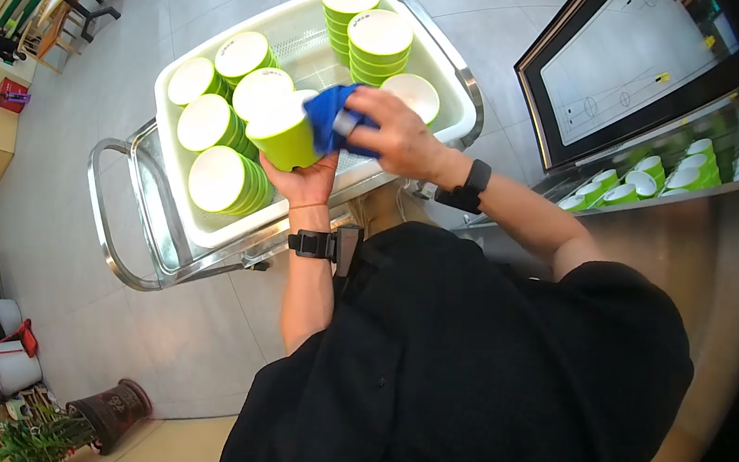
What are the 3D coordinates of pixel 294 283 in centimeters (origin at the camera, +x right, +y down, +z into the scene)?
(-9.9, 7.2, 37.2)

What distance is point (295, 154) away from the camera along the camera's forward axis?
1.125 feet

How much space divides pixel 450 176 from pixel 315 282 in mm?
219

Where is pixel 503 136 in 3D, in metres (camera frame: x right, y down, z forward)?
(0.685, -0.457, 1.280)

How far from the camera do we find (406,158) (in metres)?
0.317

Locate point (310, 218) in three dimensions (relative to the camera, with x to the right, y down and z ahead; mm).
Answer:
(-78, -16, 375)

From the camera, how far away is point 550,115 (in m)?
1.014

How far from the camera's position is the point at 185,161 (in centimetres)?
41.6

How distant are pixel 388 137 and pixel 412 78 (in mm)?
230

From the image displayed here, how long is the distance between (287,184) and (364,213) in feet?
0.852

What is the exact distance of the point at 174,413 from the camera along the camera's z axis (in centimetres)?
113.5

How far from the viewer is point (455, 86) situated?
440 millimetres

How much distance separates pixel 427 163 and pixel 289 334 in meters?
0.285

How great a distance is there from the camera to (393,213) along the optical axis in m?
0.570

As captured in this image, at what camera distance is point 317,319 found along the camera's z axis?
1.213 ft

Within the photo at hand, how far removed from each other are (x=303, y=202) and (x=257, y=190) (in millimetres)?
154

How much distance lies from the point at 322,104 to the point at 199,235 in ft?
1.012

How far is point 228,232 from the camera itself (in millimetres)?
420
